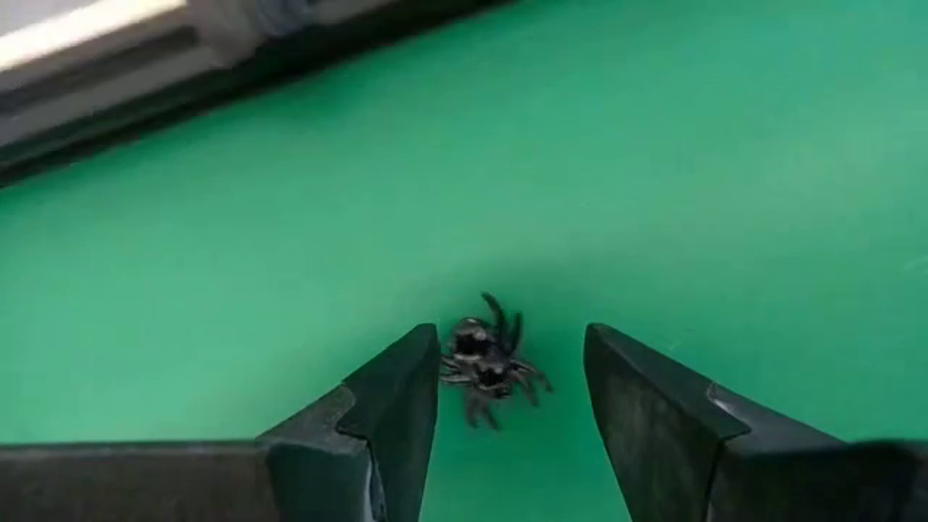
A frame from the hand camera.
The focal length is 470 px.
Operator: the move, not forward, that aims the claw at the black spider? Reply in plain English.
Robot: Approximately 0.5 centimetres to the left and 0.4 centimetres down.
Operator: Please report the distance between the lens and the black spider. Reply in plain English.
Robot: Around 11.0 centimetres.
